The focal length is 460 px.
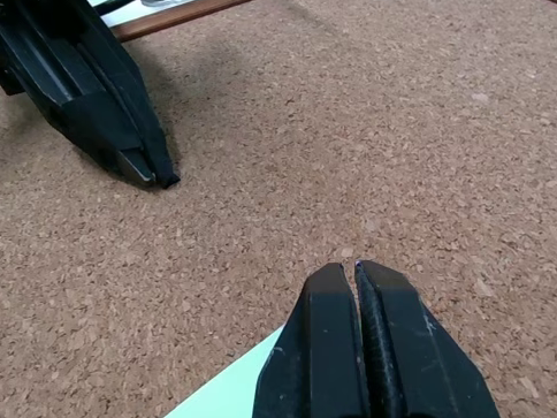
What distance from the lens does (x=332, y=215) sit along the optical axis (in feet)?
0.435

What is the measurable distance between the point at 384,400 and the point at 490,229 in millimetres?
76

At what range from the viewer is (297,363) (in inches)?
2.71

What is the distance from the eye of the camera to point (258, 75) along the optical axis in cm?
19.5

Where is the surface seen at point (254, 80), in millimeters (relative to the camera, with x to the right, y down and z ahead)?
(-9, -53, 193)

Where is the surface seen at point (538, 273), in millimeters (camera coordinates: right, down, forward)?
(65, 16, 109)

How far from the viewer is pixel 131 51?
0.228m

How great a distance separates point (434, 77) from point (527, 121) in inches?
1.61

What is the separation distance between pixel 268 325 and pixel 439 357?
53 mm

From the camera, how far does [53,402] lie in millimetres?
104

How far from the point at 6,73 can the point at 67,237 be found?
0.273 feet

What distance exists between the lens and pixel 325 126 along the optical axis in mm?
164

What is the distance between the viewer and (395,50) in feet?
0.641

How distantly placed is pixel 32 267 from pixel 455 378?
0.122m

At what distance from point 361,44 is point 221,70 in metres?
0.063

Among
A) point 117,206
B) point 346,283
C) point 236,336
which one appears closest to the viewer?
point 346,283

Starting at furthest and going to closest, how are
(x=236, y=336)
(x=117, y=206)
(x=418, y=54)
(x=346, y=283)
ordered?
(x=418, y=54) > (x=117, y=206) > (x=236, y=336) > (x=346, y=283)

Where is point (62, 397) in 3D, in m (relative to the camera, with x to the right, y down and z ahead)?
(-0.050, 0.044, 0.105)

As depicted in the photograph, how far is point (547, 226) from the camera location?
119 millimetres

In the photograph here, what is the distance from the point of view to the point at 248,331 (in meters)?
0.110

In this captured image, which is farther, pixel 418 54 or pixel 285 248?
pixel 418 54

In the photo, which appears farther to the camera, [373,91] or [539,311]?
[373,91]

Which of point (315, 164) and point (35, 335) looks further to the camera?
point (315, 164)
